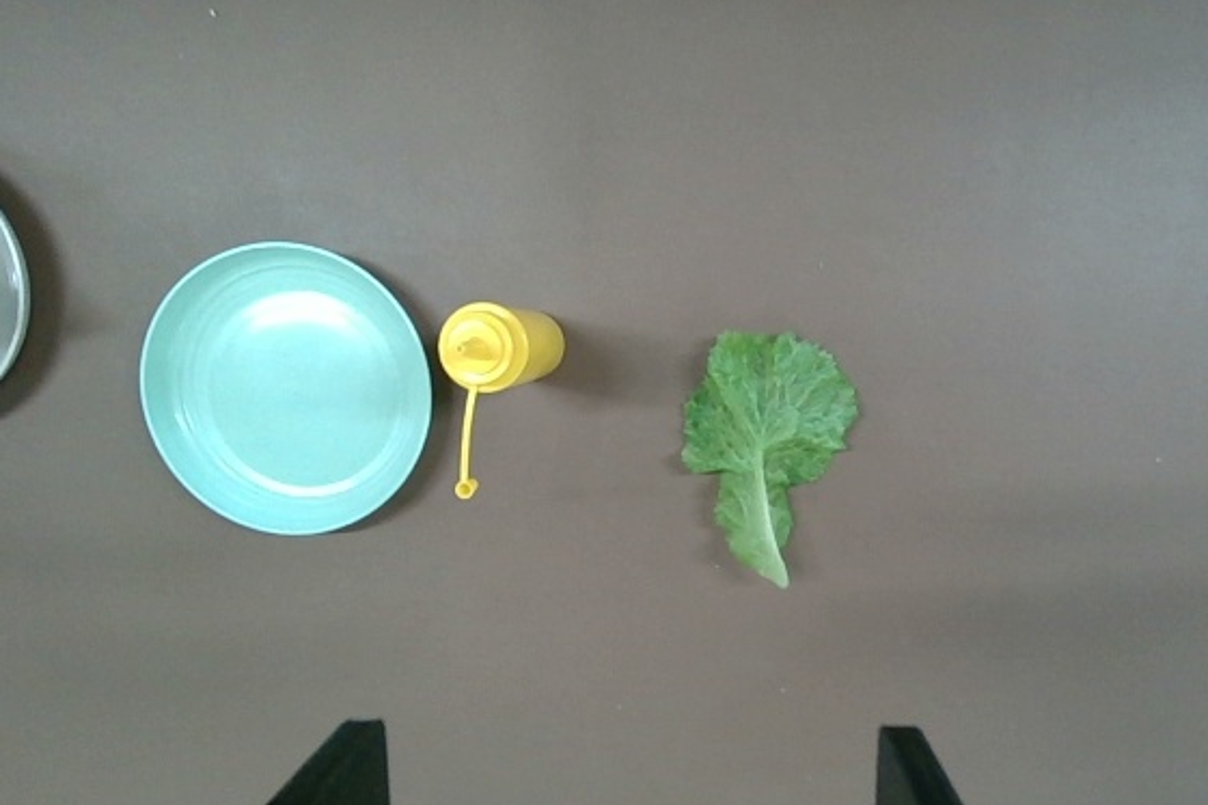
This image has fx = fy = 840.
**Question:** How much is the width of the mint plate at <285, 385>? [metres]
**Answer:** 0.20 m.

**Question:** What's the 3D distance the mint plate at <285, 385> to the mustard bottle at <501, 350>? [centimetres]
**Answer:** 24 cm.

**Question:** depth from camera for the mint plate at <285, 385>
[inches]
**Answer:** 23 in.

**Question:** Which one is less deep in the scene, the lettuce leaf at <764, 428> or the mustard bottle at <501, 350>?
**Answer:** The mustard bottle.

